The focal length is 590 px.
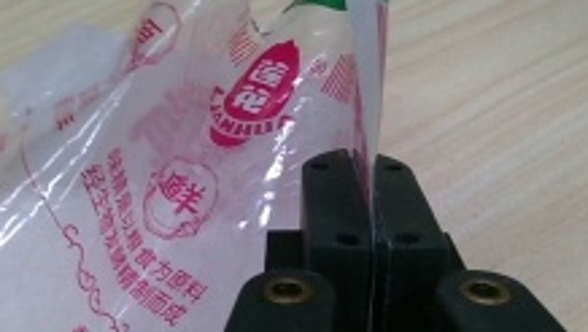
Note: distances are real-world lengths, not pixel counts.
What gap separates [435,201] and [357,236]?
0.259 feet

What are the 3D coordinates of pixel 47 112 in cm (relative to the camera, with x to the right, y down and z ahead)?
(-7.4, -1.6, 17.8)

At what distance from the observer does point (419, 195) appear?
0.095 metres

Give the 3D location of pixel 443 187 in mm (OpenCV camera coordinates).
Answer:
(41, 6, 160)

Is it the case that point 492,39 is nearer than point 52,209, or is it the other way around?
point 52,209

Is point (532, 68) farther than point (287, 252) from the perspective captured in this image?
Yes

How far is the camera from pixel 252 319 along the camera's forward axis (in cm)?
6.8

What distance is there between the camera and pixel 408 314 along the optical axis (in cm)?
8.0

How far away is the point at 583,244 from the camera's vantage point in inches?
5.81

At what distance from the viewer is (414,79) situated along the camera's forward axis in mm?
184

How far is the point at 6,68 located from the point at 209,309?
0.368 ft

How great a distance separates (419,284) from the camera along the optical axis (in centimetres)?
7.9

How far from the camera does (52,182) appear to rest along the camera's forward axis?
162 mm

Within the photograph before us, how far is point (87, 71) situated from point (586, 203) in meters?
0.153

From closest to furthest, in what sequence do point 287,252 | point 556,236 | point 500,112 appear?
point 287,252, point 556,236, point 500,112

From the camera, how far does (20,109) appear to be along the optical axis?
181 mm

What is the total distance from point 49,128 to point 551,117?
0.484 ft
